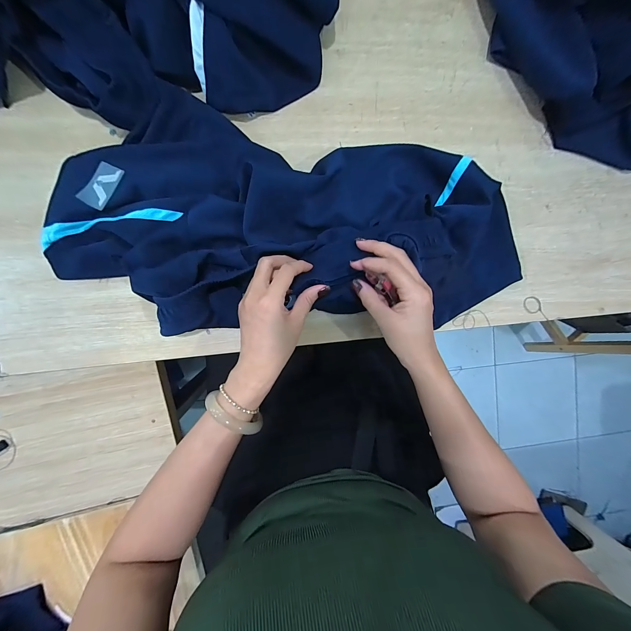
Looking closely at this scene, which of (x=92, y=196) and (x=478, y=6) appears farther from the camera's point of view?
(x=478, y=6)

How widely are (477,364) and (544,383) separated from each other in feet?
1.109

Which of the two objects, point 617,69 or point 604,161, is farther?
point 604,161

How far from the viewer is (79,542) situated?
0.395m

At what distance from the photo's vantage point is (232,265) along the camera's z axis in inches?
12.78

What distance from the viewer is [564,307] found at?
1.324 feet

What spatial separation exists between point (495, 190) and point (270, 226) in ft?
1.006

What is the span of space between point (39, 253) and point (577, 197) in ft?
2.347

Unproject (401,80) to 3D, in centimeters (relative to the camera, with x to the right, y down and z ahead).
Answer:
(11.3, -30.8, 36.2)

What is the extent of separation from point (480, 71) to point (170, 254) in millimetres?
464

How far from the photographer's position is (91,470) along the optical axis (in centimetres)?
39.7

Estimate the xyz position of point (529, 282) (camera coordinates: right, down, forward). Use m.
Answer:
(0.310, -0.047, 0.399)

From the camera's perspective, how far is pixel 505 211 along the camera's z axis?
37.8cm

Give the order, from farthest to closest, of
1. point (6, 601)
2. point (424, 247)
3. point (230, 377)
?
point (6, 601), point (424, 247), point (230, 377)

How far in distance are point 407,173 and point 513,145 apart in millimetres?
167

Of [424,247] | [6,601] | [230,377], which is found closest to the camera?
[230,377]

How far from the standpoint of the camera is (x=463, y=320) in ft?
1.290

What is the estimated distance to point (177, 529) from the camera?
27.5cm

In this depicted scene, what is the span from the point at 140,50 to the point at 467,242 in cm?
42.7

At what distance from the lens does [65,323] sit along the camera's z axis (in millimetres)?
342

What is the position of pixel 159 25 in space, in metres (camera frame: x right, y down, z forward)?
(-0.156, -0.291, 0.277)

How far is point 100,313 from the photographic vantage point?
348 mm

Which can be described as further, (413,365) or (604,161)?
(604,161)
